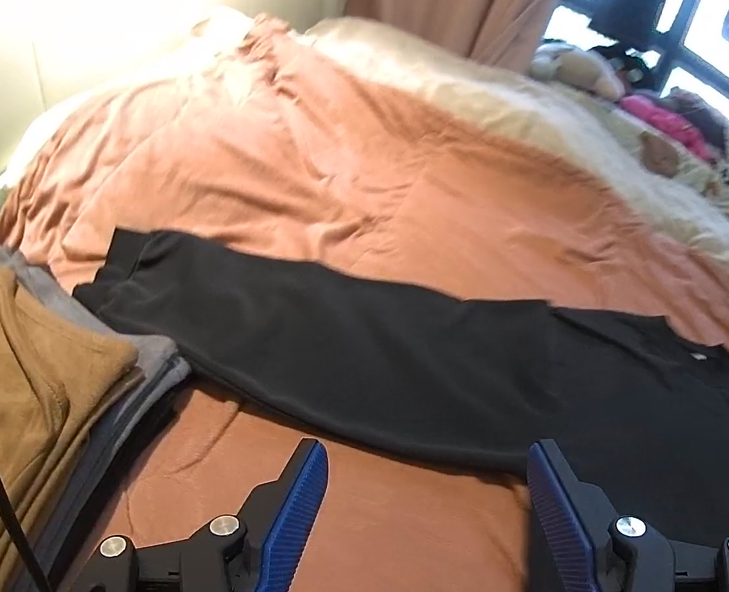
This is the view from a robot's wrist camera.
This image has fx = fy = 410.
Is point 316,17 set back farther from the camera than point 353,418?
Yes

Is point 647,416 set back farther from the camera than point 292,126?
No

Is point 123,313 set back farther from the camera than point 363,267?
No

What depth would a depth sensor at the camera report for point 646,25?
1.133 m

